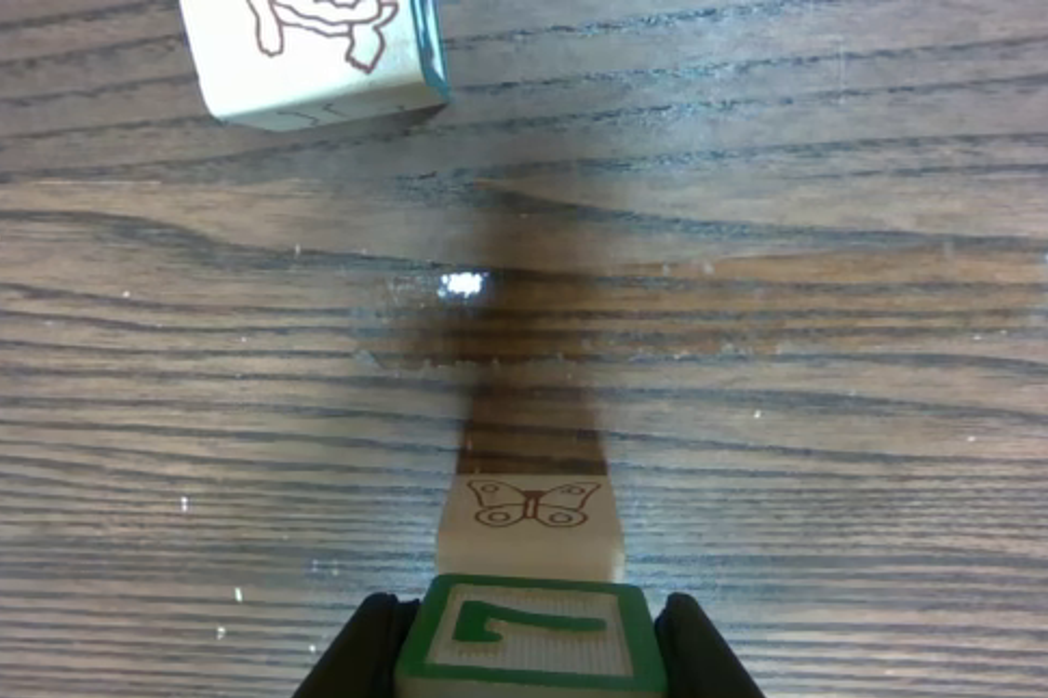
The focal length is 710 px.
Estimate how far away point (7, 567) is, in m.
0.150
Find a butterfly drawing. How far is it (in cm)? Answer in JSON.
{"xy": [511, 504], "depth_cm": 12.0}
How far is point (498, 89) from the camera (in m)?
0.120
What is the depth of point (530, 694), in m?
0.075
